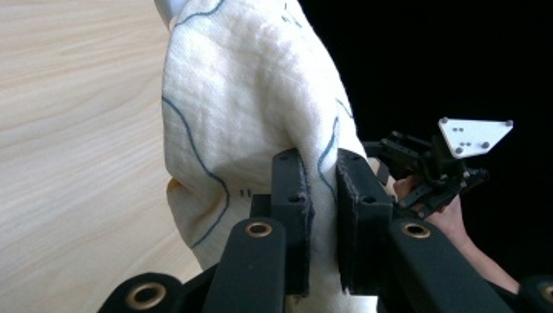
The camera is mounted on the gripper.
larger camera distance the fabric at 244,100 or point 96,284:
point 96,284
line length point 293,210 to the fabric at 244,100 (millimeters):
39
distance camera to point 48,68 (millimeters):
299
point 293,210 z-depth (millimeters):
76
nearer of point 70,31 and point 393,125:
point 70,31
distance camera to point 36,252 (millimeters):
226
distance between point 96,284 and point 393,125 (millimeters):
1134
